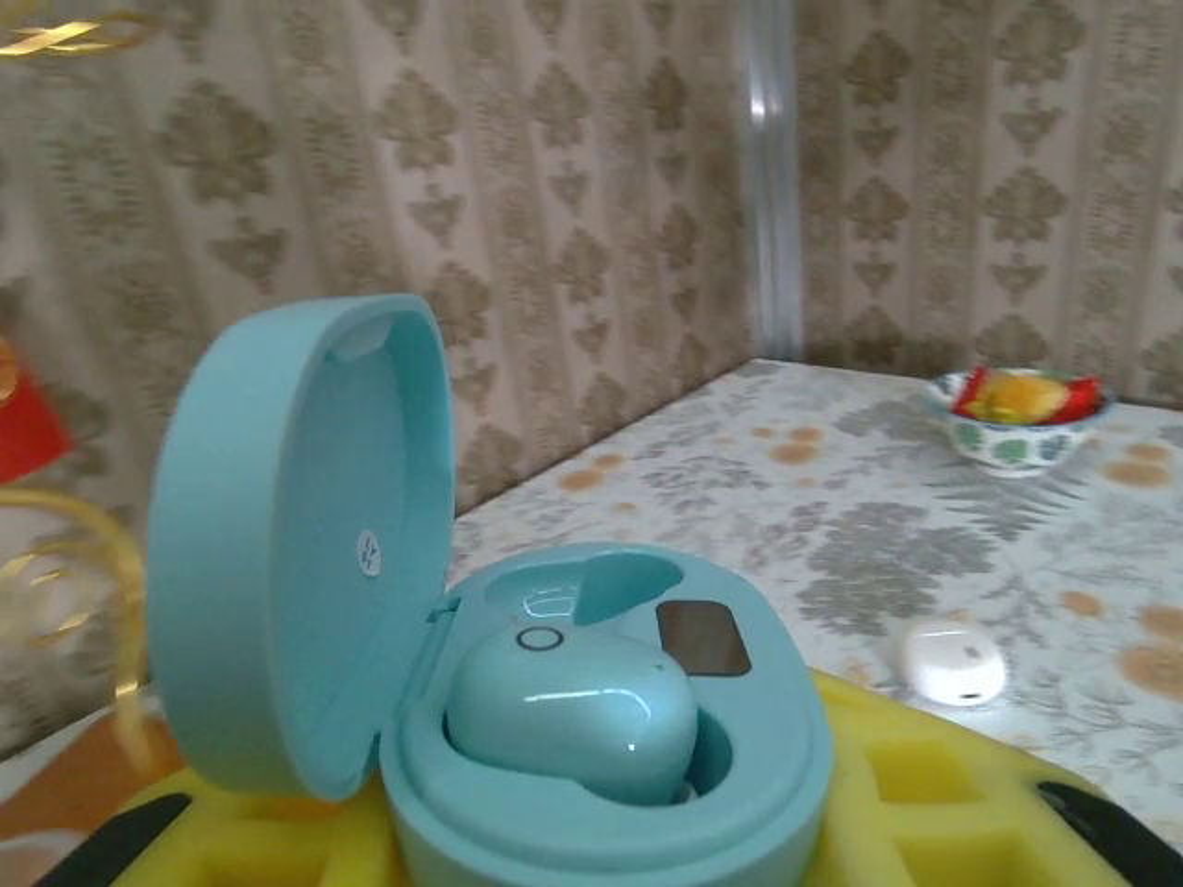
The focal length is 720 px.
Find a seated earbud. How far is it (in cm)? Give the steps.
Location: (588, 706)
Endpoints: (455, 672), (695, 739)
Size in the image = √((695 − 455)² + (739 − 672)²) = 249 px
Real size ≈ 2.1 cm
Distance = focal length × real size ÷ size in the image = 720 × 2.1 ÷ 249 = 6.1 cm
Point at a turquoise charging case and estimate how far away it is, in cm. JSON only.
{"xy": [309, 636], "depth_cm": 6.3}
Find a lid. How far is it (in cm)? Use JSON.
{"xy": [302, 512], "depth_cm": 6.5}
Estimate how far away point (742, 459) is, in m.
0.614
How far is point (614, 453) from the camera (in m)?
0.657
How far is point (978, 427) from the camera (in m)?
0.497
